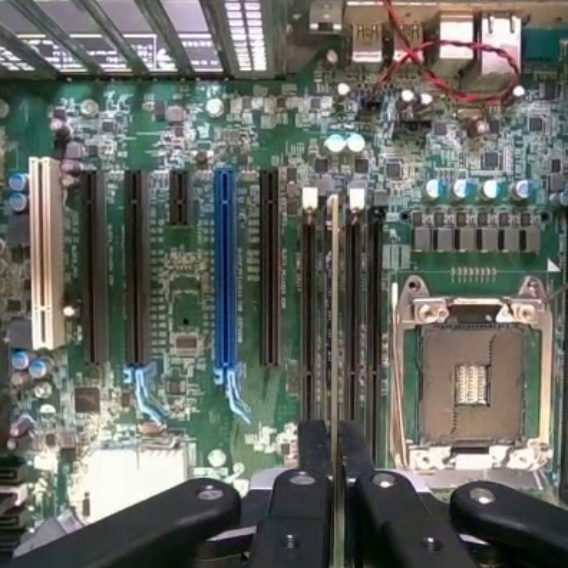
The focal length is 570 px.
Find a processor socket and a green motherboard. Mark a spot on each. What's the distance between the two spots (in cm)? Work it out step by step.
Processor socket: at (468, 382), depth ≈ 26.6 cm
Green motherboard: at (172, 300), depth ≈ 26.4 cm
Difference across the image ≈ 14.4 cm
Depth difference = 26.6 − 26.4 = 0.2 cm
Distance = √(difference across the image² + depth difference²) = √(14.4² + 0.2²) = 14.4 cm
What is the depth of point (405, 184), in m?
0.262
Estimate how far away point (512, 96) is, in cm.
25.2
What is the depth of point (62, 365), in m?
0.265
